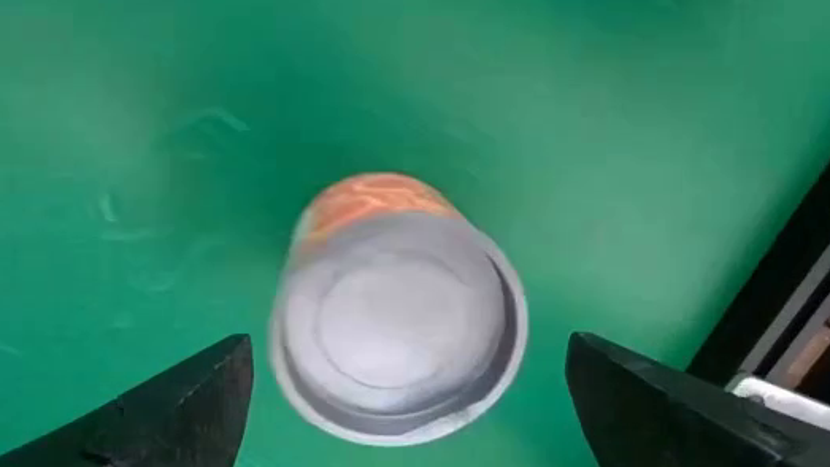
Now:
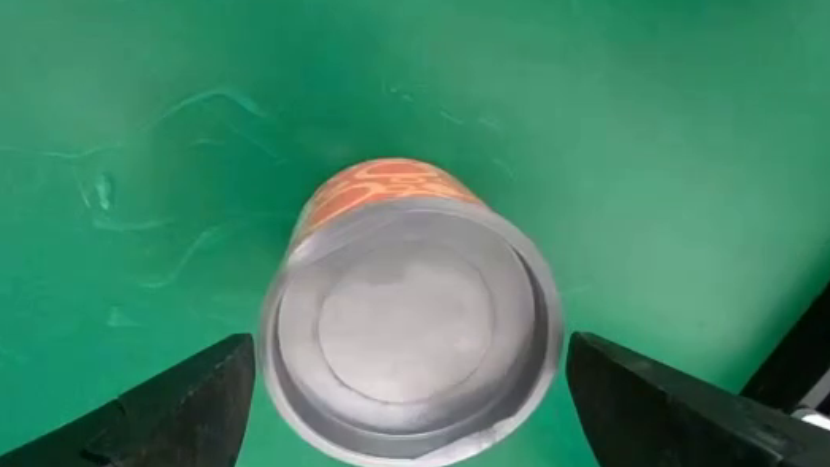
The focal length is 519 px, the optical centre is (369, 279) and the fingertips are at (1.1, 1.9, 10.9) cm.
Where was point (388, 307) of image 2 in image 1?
[379, 306]
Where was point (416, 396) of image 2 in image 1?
[402, 382]
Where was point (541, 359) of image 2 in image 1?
[511, 348]
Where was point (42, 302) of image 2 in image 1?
[51, 308]
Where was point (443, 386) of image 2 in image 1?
[426, 373]
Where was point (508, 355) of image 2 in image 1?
[482, 345]
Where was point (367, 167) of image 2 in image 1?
[362, 181]
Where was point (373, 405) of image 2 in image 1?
[365, 390]
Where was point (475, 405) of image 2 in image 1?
[453, 390]
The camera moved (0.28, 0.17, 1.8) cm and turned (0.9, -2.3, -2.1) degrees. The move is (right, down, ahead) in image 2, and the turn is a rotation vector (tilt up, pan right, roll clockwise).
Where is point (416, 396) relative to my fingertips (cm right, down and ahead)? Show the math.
In image 1: (402, 382)
Lens distortion: small
With the camera's turn undone = (402, 382) rotated by (-0.9, 2.3, 2.1) degrees = (419, 392)
Parallax in y = 392 − 396 = -4 px, too small to triangulate
Depth ≈ 12.0 cm
Right of the camera = (x − centre x) × depth / focal length = (416 − 369) × 12.0 / 519 = 1.1 cm
Down from the camera = (y − centre y) × depth / focal length = (396 − 279) × 12.0 / 519 = 2.7 cm
Offset = (right, down, depth) − fingertips = (1.1, 2.7, 12.0) − (1.1, 1.9, 10.9) = (0.0, 0.8, 1.1) cm
Would the fingertips close on that exact spot? maybe
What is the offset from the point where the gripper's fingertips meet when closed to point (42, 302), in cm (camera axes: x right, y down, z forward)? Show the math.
In image 1: (51, 308)
Lens distortion: small
With the camera's turn undone = (51, 308) rotated by (-0.9, 2.3, 2.1) degrees = (78, 304)
Parallax in x = 78 − 42 = 36 px
Pixels from centre = 78 − 369 = -291 px
Depth = (focal length × move right − pixels from centre × move ahead) / parallax = (519 × 0.28 − (-291) × 1.8) / 36 = (145.32 − (-523.8)) / 36 = 669.12 / 36 = 18.6 cm
Right of the camera ≈ -11.9 cm
Down from the camera ≈ 0.8 cm
Offset = (right, down, depth) − fingertips = (-11.9, 0.8, 18.6) − (1.1, 1.9, 10.9) = (-13.0, -1.1, 7.7) cm
Would the fingertips close on that exact spot? no
